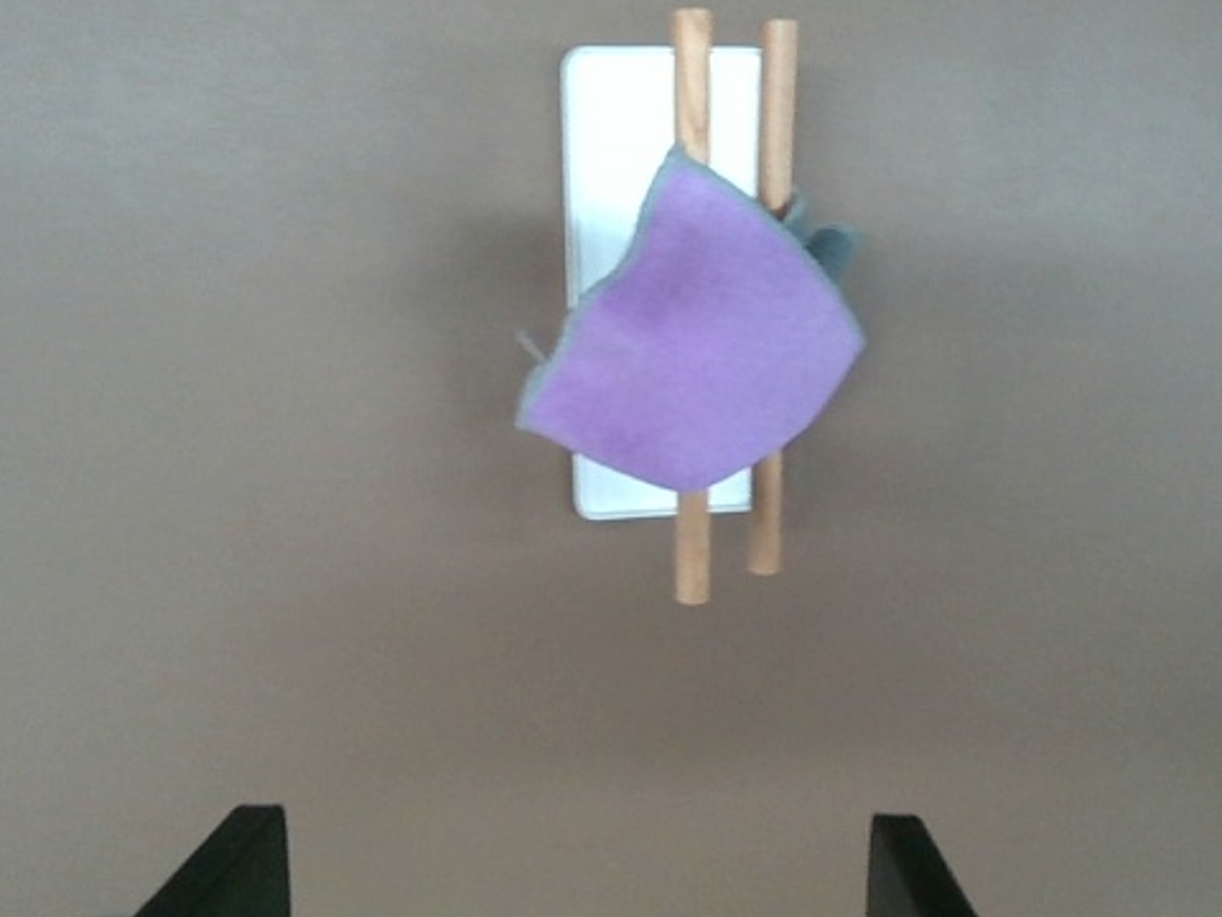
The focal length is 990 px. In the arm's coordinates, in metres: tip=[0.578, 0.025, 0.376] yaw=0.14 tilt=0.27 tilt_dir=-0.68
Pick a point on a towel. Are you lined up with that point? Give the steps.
Towel: pixel (693, 360)
Going straight down, the gripper lands at: (493, 416)
Offset right in the image ≈ 0.076 m
Offset up in the image ≈ 0.047 m
Image right, in the arm's axes = (cos(yaw), sin(yaw)) = (cos(0.14), sin(0.14)) = (0.990, 0.140)
Image up, in the arm's axes = (-sin(yaw), cos(yaw)) = (-0.140, 0.990)
Move = offset right · image right + offset up · image up = 0.076 · (0.990, 0.140) + 0.047 · (-0.140, 0.990) = (0.069, 0.057) m
Target = tip + move = (0.578, 0.025) + (0.069, 0.057) = (0.647, 0.082) m
Distance to move = √(0.069² + 0.057²) = 0.089 m
Lined up (within 0.02 m)? 0.089 ≥ 0.02, so no
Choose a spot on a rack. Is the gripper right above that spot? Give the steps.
Rack: pixel (617, 87)
Going straight down, the gripper lands at: (493, 416)
Offset right in the image ≈ 0.068 m
Offset up in the image ≈ 0.163 m
Image right, in the arm's axes = (cos(yaw), sin(yaw)) = (cos(0.14), sin(0.14)) = (0.990, 0.140)
Image up, in the arm's axes = (-sin(yaw), cos(yaw)) = (-0.140, 0.990)
Move = offset right · image right + offset up · image up = 0.068 · (0.990, 0.140) + 0.163 · (-0.140, 0.990) = (0.044, 0.171) m
Target = tip + move = (0.578, 0.025) + (0.044, 0.171) = (0.622, 0.196) m
Distance to move = √(0.044² + 0.171²) = 0.177 m
Lined up (within 0.02 m)? 0.177 ≥ 0.02, so no
